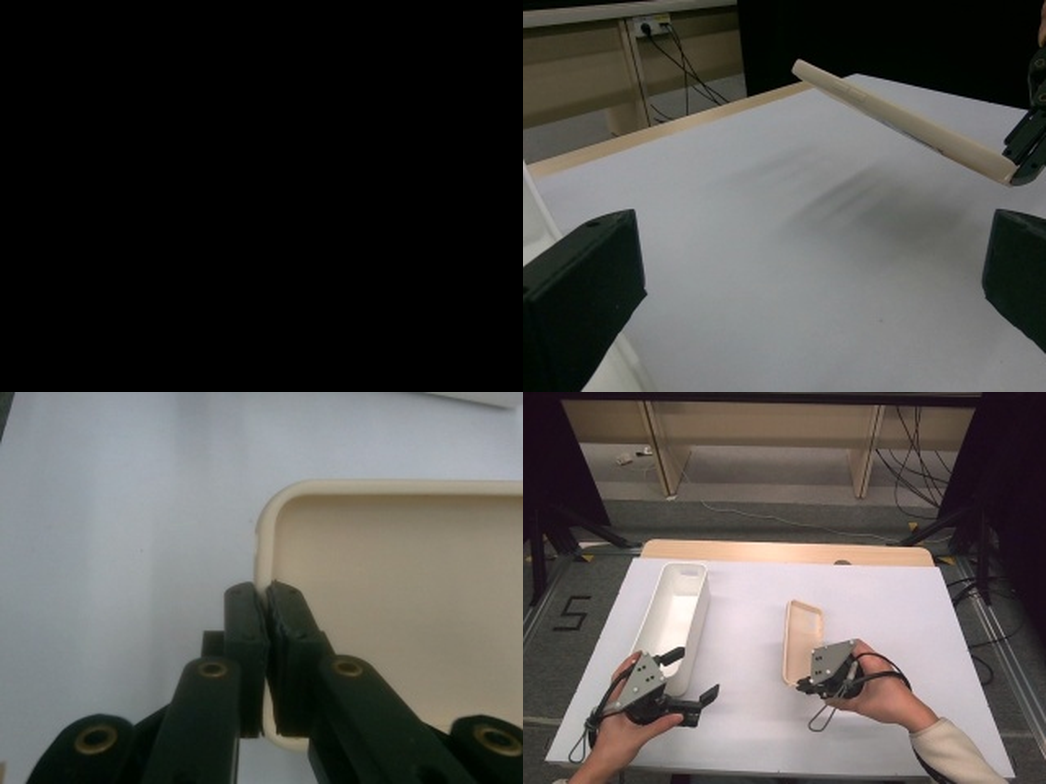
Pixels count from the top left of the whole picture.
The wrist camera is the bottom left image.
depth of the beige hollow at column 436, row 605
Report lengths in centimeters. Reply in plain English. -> About 10.3 centimeters.
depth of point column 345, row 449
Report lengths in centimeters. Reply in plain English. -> About 25.2 centimeters.
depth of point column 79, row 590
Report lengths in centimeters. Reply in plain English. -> About 17.0 centimeters.
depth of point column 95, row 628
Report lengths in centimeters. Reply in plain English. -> About 16.5 centimeters.
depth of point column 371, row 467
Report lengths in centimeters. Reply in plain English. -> About 25.3 centimeters.
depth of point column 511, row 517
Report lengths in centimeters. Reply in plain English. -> About 9.8 centimeters.
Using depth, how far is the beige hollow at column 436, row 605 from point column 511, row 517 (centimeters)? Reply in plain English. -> Close to 2.9 centimeters.
